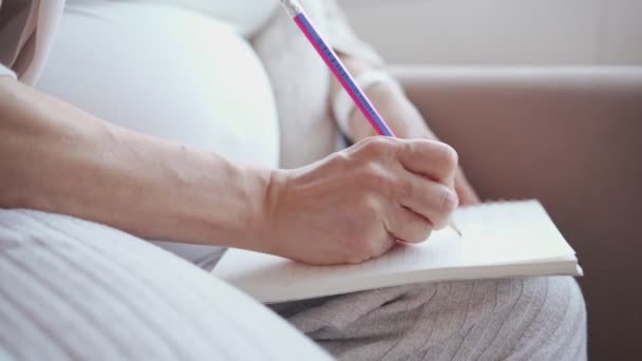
1. depth from camera for pixel column 535, row 105
(in centimetres)
79.1cm, roughly.
2. From where this photo was taken, how far away is the notebook at column 425, row 261 in centimetres?
Somewhere near 53.4cm.
3. Need depth of pixel column 542, row 145 from the camera. (in centimetres)
Around 79.2cm.
4. I want to know how far pixel column 56, row 298 is from the notebook at column 425, row 261. (in centimetres)
Roughly 20.9cm.
5. What is the depth value of pixel column 56, row 298 in centimetres?
The depth is 43.2cm.
6. Looking at this photo, what's the depth of pixel column 116, row 209 in centimetres?
I'd estimate 52.3cm.
7. Kindly provide the distance between pixel column 542, row 145 and pixel column 535, row 105. (in centimetres)
3.4cm or so.
